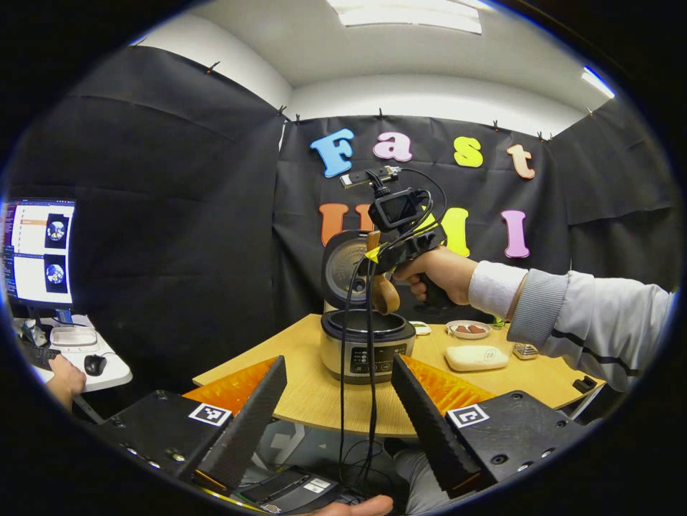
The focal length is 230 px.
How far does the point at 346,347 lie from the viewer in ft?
1.440

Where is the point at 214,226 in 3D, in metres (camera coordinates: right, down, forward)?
(-0.583, -0.161, 0.904)

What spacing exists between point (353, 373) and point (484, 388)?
323 millimetres

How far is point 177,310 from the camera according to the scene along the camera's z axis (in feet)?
2.438

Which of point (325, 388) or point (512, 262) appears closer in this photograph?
point (325, 388)

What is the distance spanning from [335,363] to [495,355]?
1.481ft

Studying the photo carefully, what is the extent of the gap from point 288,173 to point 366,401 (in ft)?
4.284

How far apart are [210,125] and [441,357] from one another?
140.1cm

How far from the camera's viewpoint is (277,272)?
123.8 cm

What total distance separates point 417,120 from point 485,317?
4.617 ft

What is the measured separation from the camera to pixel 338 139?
1.228 meters

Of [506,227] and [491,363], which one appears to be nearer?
[491,363]

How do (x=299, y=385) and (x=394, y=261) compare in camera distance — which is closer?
(x=394, y=261)

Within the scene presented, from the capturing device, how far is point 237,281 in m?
1.028

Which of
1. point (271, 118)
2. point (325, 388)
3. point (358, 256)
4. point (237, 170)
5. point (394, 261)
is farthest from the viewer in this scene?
point (271, 118)

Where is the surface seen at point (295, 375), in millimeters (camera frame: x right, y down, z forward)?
(-120, 331, 491)

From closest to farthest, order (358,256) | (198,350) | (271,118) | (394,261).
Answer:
1. (394,261)
2. (358,256)
3. (198,350)
4. (271,118)

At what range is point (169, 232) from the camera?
706 millimetres

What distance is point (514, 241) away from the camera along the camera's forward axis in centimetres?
99.4

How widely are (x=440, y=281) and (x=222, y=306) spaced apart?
995 mm

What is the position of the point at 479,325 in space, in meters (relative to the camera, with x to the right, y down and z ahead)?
(0.606, 0.343, 0.849)

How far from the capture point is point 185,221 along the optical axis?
2.530 feet

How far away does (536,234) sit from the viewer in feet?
3.143
